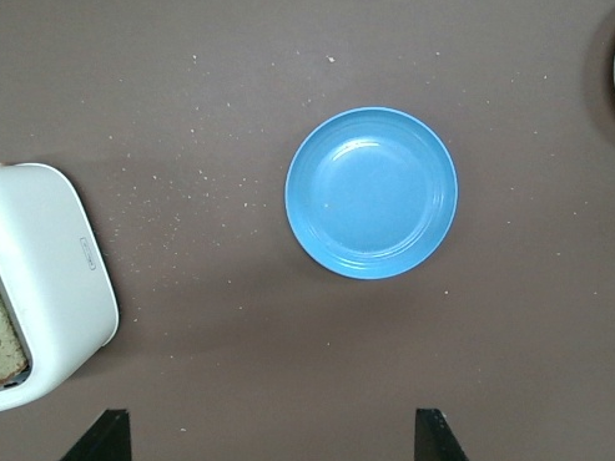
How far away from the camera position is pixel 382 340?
0.607m

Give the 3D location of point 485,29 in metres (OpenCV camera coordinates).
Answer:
(0.204, -0.230, 0.554)

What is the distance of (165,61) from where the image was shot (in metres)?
0.547

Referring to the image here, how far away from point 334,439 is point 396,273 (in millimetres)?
239

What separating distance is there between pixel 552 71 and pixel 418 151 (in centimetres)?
18.3

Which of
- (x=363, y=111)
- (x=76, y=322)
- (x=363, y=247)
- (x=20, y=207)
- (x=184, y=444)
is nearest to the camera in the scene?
(x=20, y=207)

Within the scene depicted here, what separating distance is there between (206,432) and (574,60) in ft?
2.099

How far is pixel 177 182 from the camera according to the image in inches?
22.40

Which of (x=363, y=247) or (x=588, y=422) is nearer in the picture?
(x=363, y=247)

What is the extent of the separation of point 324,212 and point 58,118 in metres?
0.326

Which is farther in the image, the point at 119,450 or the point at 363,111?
the point at 363,111

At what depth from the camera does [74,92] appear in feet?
1.801

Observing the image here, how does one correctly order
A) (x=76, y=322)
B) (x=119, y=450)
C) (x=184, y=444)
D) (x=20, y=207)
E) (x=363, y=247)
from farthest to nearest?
(x=184, y=444) > (x=363, y=247) > (x=76, y=322) > (x=20, y=207) > (x=119, y=450)

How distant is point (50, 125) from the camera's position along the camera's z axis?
21.80 inches

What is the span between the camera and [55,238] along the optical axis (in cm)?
47.9

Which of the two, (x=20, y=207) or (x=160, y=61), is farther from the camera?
(x=160, y=61)

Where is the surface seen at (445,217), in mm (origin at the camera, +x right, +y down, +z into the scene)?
(161, -15, 562)

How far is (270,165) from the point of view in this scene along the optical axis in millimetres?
570

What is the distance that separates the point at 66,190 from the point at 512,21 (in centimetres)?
53.9

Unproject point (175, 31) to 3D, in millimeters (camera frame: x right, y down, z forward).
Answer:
(-149, -224, 543)

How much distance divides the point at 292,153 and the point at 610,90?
0.382 meters

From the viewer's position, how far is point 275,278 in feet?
1.938

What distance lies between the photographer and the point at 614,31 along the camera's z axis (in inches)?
21.95
